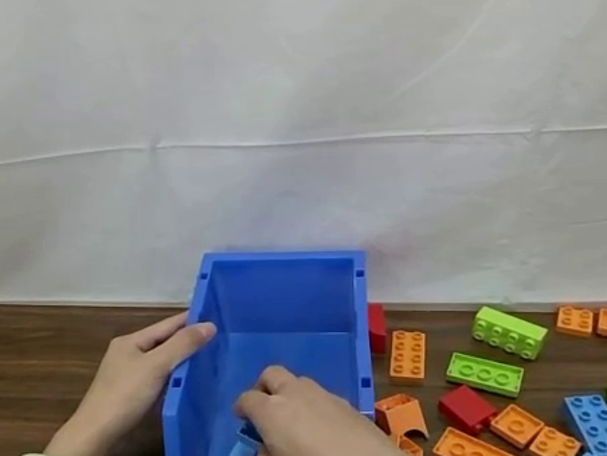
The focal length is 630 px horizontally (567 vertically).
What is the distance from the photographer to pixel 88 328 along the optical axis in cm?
67.6

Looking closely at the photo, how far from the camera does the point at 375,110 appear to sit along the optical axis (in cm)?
55.6

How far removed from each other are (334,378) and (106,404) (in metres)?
0.238

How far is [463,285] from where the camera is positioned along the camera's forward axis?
0.653m

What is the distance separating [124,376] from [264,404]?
0.127m

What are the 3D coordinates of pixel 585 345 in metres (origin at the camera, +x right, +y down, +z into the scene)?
(0.277, 0.129, 0.626)

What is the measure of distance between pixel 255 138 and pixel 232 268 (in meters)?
0.134

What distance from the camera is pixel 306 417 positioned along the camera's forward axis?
0.367 meters

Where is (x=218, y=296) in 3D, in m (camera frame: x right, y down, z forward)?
(-0.083, 0.073, 0.604)

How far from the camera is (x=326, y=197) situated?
0.608 metres

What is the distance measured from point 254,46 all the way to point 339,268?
225 millimetres

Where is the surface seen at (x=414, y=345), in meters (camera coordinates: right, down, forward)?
(0.109, 0.128, 0.617)

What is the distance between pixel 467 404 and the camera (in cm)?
55.1

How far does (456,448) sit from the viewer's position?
1.691 feet

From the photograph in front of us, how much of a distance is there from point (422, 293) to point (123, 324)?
1.086 feet

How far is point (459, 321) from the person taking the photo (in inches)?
26.13

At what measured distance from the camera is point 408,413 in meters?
0.529
